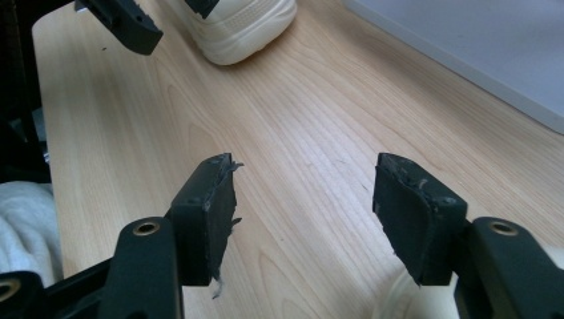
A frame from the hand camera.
**Which would the camera see as farther away: point (454,117) or point (101,104)?**
Point (101,104).

**I want to know how far point (439,267) is from the camera.**
7.5 cm.

**What is the depth value of point (266,89)?**
25.2 cm.

**I need to know which of point (530,249) and point (49,188) is farther from the camera.**
Point (49,188).

